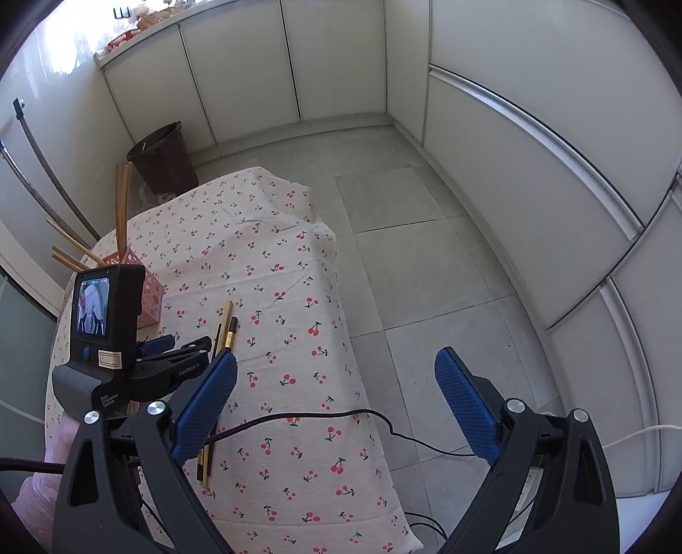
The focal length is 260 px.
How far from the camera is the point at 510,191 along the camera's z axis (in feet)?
1.52

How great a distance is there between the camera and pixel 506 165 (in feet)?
1.47

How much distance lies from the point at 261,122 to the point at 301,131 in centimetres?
19.6

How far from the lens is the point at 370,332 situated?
0.56m

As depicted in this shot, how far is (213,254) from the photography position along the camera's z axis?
36.5 centimetres

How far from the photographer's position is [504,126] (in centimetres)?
40.1

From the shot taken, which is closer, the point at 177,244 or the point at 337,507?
the point at 337,507

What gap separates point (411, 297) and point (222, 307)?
1.406 ft

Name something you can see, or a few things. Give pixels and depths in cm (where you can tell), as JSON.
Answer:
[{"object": "thin black cable", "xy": [324, 415]}, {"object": "dark waste bin", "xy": [160, 155], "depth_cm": 71.9}, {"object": "floor", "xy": [426, 255], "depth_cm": 66.4}]

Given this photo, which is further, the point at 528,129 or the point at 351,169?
the point at 351,169

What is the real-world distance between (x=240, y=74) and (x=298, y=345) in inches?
42.47

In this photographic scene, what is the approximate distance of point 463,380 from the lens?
8.3 centimetres

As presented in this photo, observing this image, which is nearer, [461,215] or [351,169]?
[461,215]

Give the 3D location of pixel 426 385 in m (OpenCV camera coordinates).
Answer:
(0.184, 0.211, 0.485)

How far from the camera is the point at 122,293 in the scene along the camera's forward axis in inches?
5.51

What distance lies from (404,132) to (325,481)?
119.5cm

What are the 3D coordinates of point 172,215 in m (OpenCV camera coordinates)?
(-0.330, -0.133, 0.443)

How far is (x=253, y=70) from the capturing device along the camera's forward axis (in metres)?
0.76
